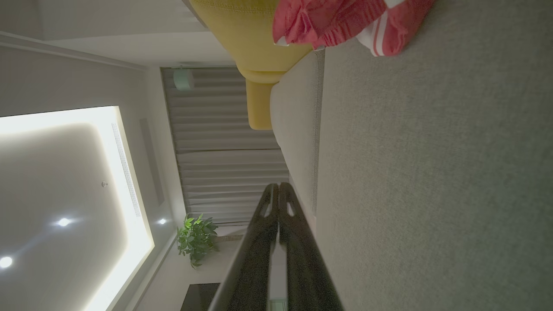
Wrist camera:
Query: From this vantage point, how far off is the garment at (346, 21)?
Result: about 149 mm
Query: Give the depth of the spot at pixel (492, 285) relative to the camera.
Result: about 109 mm
Query: Is the separation between the spot at pixel (372, 203) and the camera under 400 mm? Yes or no?
Result: yes
